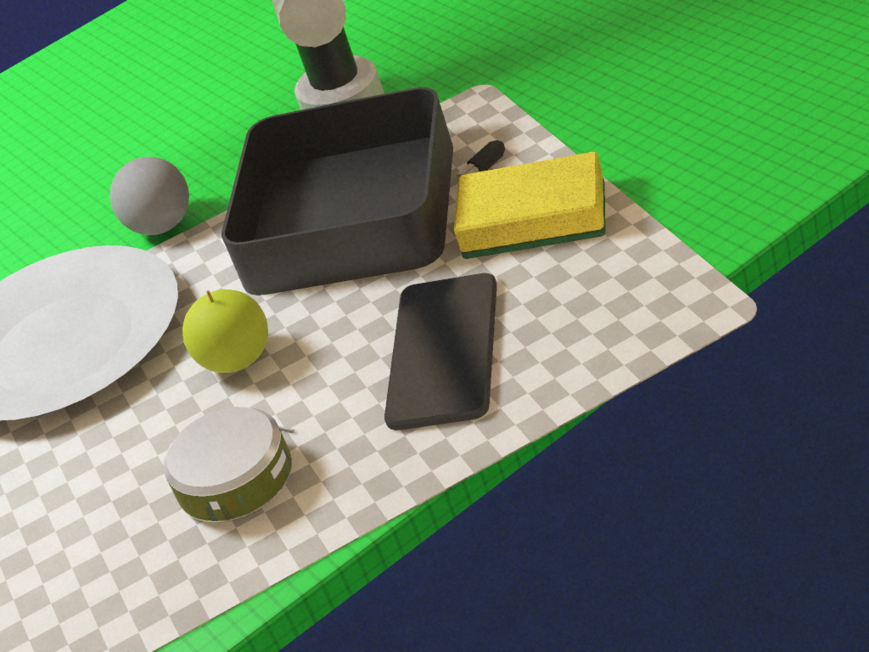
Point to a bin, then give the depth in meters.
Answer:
(339, 187), 1.429 meters

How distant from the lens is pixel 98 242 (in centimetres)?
147.1

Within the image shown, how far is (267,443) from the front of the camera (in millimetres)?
1153

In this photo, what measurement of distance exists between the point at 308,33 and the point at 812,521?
1.14 meters

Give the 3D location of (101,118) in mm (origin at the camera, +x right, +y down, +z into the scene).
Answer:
(-324, -202, 1638)

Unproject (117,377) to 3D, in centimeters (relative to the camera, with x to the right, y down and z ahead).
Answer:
(-24.1, 3.9, 128.1)

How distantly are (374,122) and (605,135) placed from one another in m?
0.20

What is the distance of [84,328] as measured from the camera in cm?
136.8

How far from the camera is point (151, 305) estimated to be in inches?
53.33

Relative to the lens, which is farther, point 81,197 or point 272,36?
point 272,36

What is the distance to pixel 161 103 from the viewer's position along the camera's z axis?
1.63 metres

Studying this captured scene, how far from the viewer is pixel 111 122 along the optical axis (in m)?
1.63

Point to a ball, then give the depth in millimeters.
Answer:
(149,195), 1406 millimeters

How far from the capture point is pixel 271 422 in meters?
1.17

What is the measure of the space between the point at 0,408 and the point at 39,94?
20.19 inches

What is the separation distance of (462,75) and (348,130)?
136mm

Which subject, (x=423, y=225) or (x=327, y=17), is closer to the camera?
(x=423, y=225)

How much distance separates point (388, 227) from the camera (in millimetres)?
1293

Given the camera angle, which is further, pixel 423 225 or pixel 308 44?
pixel 308 44
